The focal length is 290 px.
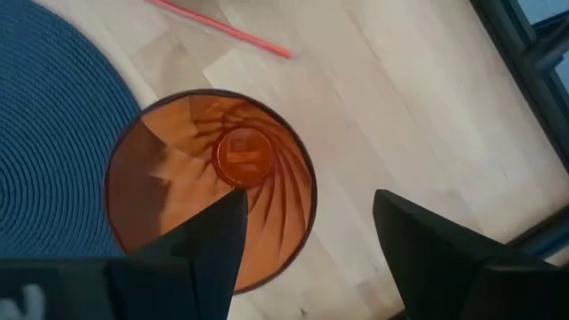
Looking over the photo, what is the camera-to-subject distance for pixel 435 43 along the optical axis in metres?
0.296

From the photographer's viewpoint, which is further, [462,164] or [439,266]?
[462,164]

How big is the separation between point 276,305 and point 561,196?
332 mm

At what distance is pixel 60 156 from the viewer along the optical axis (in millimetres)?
276

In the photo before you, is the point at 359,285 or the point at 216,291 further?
the point at 359,285

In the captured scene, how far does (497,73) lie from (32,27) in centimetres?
46.7

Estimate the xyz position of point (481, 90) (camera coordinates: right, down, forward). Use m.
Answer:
(0.211, -0.071, 0.301)

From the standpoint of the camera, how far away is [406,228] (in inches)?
3.23

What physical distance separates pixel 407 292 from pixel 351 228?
0.223m

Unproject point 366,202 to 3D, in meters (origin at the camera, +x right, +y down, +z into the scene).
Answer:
(0.088, 0.047, 0.299)

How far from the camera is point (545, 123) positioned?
30.0 cm

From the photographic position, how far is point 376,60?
293 mm

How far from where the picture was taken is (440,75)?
11.74 inches

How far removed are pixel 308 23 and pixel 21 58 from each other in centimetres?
27.7

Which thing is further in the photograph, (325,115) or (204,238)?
(325,115)

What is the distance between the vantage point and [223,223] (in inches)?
2.98

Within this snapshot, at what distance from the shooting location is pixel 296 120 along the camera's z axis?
291 mm

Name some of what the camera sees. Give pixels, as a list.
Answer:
- cup [212,181]
